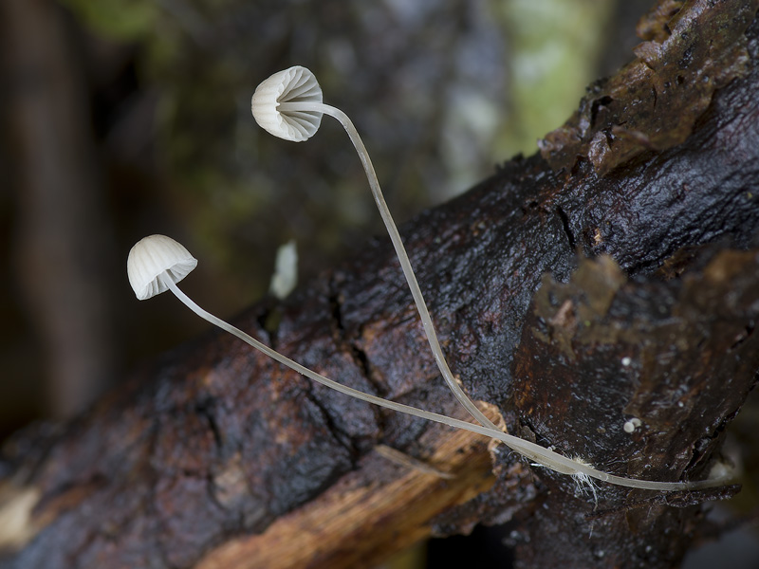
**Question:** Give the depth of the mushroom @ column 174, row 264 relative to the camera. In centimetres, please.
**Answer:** Roughly 8.2 cm.

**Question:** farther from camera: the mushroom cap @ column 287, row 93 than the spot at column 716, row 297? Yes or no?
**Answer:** Yes

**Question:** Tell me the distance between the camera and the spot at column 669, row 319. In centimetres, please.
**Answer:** Approximately 6.6 cm.

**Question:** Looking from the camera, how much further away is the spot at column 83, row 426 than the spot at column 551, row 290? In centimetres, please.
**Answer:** 3.2 cm farther.

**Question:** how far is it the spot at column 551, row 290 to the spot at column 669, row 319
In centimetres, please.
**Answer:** I get 0.8 cm.

